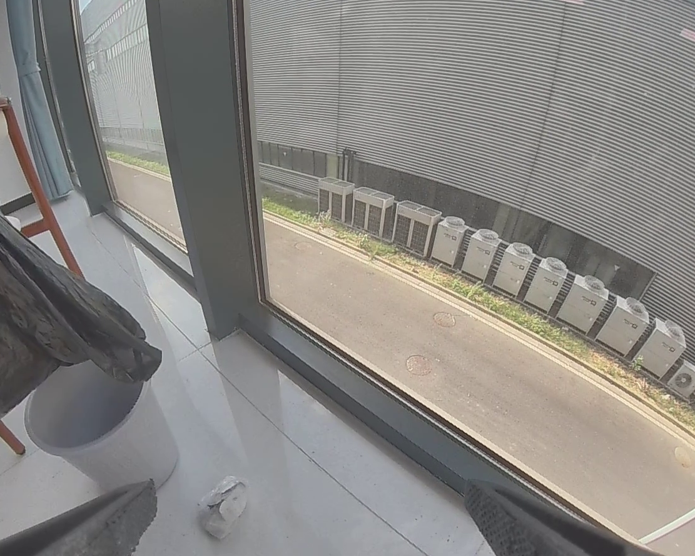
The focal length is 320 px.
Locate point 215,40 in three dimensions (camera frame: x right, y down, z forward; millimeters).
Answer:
(-236, -466, 527)

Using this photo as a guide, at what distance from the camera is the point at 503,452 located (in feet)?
1.804

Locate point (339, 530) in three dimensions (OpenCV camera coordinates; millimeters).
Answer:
(-4, 436, 461)

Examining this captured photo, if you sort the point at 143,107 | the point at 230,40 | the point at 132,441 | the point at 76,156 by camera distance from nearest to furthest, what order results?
the point at 132,441 → the point at 230,40 → the point at 143,107 → the point at 76,156

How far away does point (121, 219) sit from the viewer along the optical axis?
4.668 feet

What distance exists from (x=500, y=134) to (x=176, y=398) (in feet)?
2.669

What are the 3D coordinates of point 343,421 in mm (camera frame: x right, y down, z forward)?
(-6, 308, 655)

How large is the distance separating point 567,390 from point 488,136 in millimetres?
410

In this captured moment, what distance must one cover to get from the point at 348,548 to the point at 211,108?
2.813 feet

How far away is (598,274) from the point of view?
0.396 meters

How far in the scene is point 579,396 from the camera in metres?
0.452

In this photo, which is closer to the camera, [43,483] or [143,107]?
[43,483]

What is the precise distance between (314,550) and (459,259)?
547 millimetres

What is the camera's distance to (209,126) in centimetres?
59.4

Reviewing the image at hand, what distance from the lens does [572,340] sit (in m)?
0.443

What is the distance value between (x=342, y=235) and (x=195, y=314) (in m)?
0.560

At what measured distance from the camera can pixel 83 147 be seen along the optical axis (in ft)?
4.625

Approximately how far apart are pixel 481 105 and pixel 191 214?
567 millimetres

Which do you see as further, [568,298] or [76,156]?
[76,156]

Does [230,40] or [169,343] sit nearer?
[230,40]

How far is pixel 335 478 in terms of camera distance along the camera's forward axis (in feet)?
1.786

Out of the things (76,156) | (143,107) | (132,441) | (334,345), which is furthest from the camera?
(76,156)

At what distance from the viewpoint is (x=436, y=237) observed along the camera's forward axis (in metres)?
0.533
